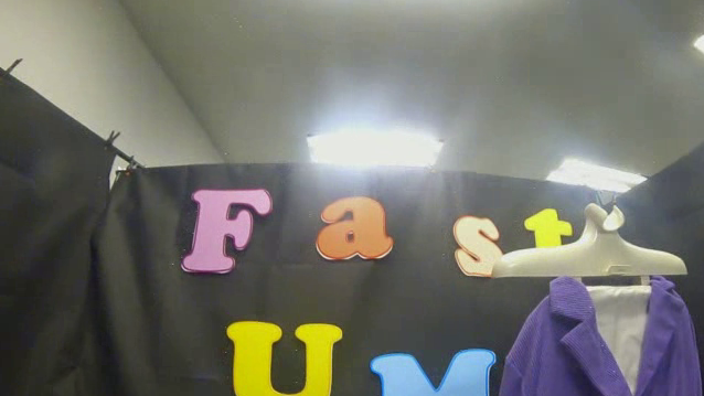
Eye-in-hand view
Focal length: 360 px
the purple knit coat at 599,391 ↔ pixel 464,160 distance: 298 cm
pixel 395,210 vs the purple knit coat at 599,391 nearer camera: the purple knit coat at 599,391
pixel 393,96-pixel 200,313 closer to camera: pixel 200,313
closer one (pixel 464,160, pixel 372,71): pixel 372,71
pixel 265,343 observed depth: 87 cm
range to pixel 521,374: 38 cm
